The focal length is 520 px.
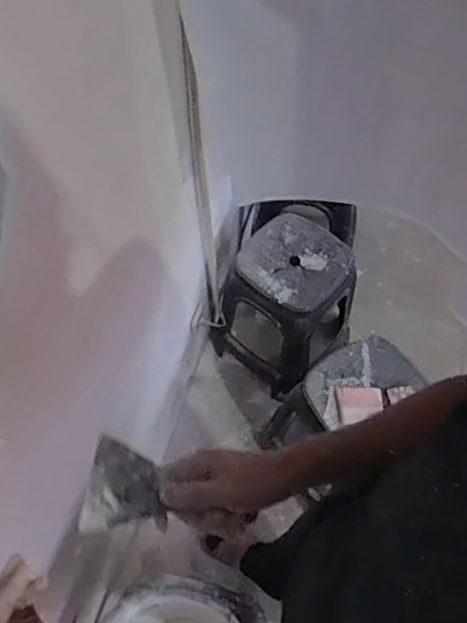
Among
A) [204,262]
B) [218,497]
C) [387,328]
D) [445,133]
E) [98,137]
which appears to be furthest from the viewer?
[387,328]

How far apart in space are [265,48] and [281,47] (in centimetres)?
2.5

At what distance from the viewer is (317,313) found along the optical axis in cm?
142.8

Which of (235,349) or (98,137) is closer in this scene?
(98,137)

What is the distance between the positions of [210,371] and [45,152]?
991mm

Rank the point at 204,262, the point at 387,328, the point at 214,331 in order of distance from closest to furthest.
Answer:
the point at 204,262 → the point at 214,331 → the point at 387,328

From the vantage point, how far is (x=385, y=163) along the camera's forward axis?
95.7cm

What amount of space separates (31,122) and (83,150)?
10.2 centimetres

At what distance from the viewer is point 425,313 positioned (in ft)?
6.16

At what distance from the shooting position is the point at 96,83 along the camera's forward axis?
89.4cm

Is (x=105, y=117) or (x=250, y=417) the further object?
(x=250, y=417)

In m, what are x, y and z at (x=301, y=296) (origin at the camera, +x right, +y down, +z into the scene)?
(0.186, -0.042, 1.420)

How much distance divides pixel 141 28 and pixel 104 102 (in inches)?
6.31

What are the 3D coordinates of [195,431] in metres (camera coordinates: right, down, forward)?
(-0.125, 0.392, 1.679)

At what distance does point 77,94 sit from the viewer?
0.91m

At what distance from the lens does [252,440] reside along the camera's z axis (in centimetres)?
168.1

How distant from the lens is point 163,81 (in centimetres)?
89.3

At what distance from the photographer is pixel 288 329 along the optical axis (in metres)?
1.46

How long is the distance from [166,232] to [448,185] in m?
0.59

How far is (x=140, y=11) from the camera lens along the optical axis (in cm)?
78.2

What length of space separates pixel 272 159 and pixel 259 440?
99.6cm

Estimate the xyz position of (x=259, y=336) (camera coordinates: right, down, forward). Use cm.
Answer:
(8.7, 8.3, 172.5)
